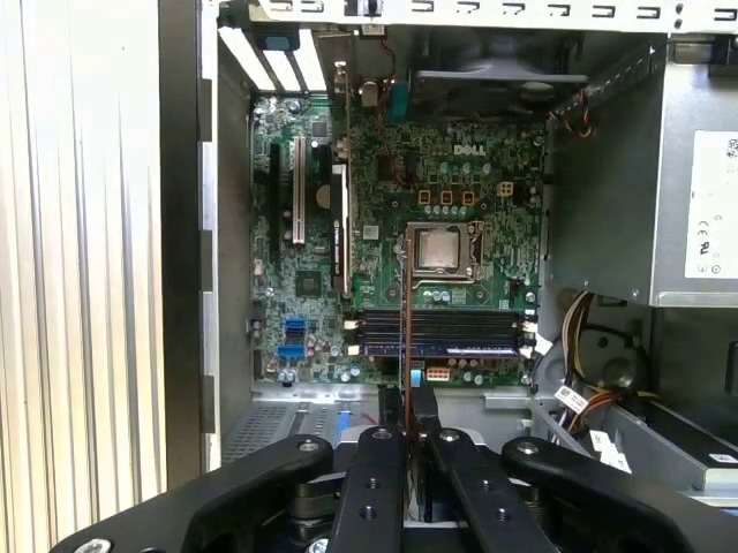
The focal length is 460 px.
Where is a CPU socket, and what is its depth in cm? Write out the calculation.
Position in the image: (446, 250)
Opposite edges: (445, 222), (445, 280)
Size in pixels = 280 - 222 = 58 px
Real size: about 4.8 cm
Depth = focal length * real size / size in pixels = 460 * 4.8 / 58 = 38.1 cm
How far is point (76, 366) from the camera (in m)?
0.408
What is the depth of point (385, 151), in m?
0.382
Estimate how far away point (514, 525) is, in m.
0.074
